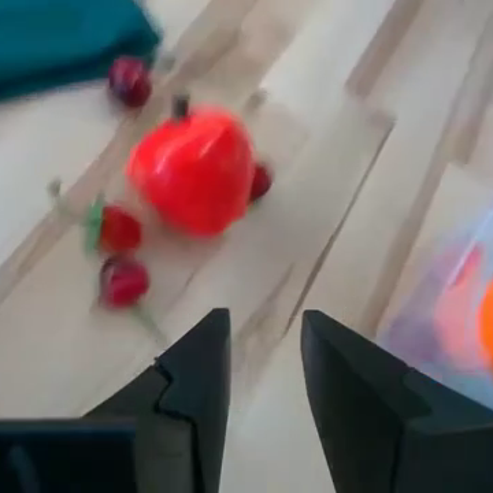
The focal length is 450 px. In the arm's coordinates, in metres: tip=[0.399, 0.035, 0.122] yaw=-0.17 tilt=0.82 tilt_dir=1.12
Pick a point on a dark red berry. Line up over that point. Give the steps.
Dark red berry: pixel (121, 226)
Going straight down, the gripper lands at: (182, 385)
Gap right in the image ≈ -0.036 m
Gap up in the image ≈ 0.068 m
Image right, in the arm's axes = (cos(yaw), sin(yaw)) = (cos(-0.17), sin(-0.17)) = (0.986, -0.169)
Image up, in the arm's axes = (-sin(yaw), cos(yaw)) = (0.169, 0.986)
Move = gap right · image right + gap up · image up = -0.036 · (0.986, -0.169) + 0.068 · (0.169, 0.986) = (-0.024, 0.073) m
New position = tip + move = (0.399, 0.035) + (-0.024, 0.073) = (0.375, 0.108) m
Length of the move = √((-0.024)² + 0.073²) = 0.077 m
Lined up before moving (within 0.02 m)? 0.077 ≥ 0.02, so no
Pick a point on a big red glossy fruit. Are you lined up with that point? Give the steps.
Big red glossy fruit: pixel (191, 162)
Going straight down, the gripper lands at: (182, 385)
Gap right in the image ≈ -0.011 m, after correcting for the viewing angle (in raw pixels, the point is right of the landing spot)
Gap up in the image ≈ 0.083 m
Image right, in the arm's axes = (cos(yaw), sin(yaw)) = (cos(-0.17), sin(-0.17)) = (0.986, -0.169)
Image up, in the arm's axes = (-sin(yaw), cos(yaw)) = (0.169, 0.986)
Move = gap right · image right + gap up · image up = -0.011 · (0.986, -0.169) + 0.083 · (0.169, 0.986) = (0.003, 0.084) m
New position = tip + move = (0.399, 0.035) + (0.003, 0.084) = (0.402, 0.119) m
Length of the move = √(0.003² + 0.084²) = 0.084 m
Lined up (within 0.02 m)? 0.084 ≥ 0.02, so no
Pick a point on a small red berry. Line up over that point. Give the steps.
Small red berry: pixel (130, 84)
Going straight down, the gripper lands at: (182, 385)
Gap right in the image ≈ -0.039 m
Gap up in the image ≈ 0.145 m
Image right, in the arm's axes = (cos(yaw), sin(yaw)) = (cos(-0.17), sin(-0.17)) = (0.986, -0.169)
Image up, in the arm's axes = (-sin(yaw), cos(yaw)) = (0.169, 0.986)
Move = gap right · image right + gap up · image up = -0.039 · (0.986, -0.169) + 0.145 · (0.169, 0.986) = (-0.014, 0.150) m
New position = tip + move = (0.399, 0.035) + (-0.014, 0.150) = (0.385, 0.185) m
Length of the move = √((-0.014)² + 0.150²) = 0.151 m
Lined up before moving (within 0.02 m)? 0.151 ≥ 0.02, so no
